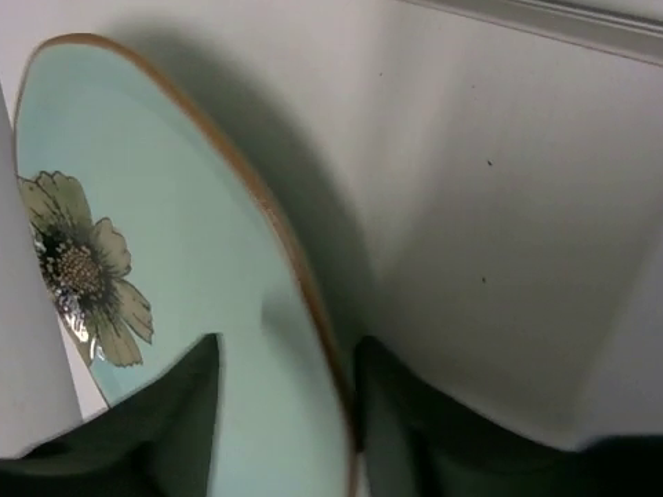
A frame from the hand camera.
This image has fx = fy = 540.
From the camera, how far is pixel <432, 249>? Answer in centimeters.
The distance from the camera to pixel <432, 249> is 11.9 centimetres.
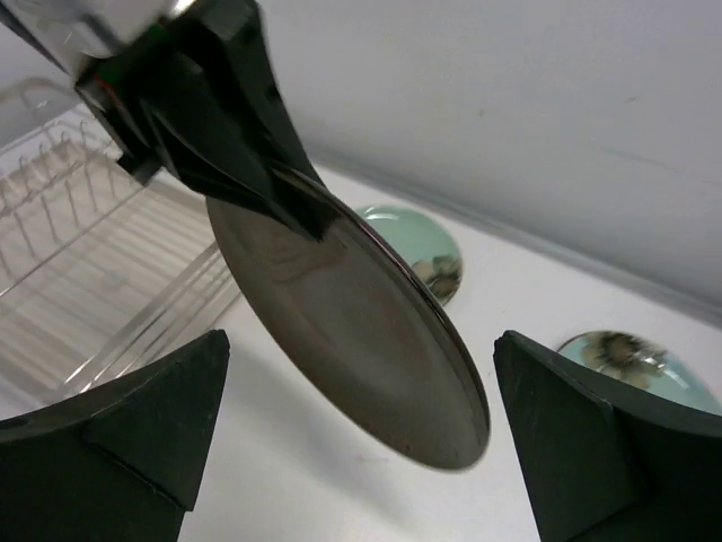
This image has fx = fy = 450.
From the camera, how far is pixel <621, 444>? Answer in centimeters.
The distance from the camera to pixel <621, 444> is 7.6 centimetres.
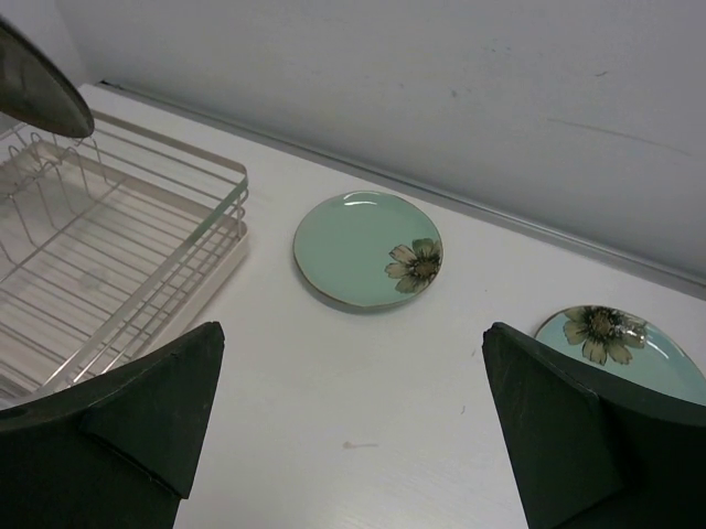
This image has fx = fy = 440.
From the camera, how far is pixel <337, 451>? Answer in centimeters.
The distance from the camera to pixel <337, 451> is 43.7 centimetres.
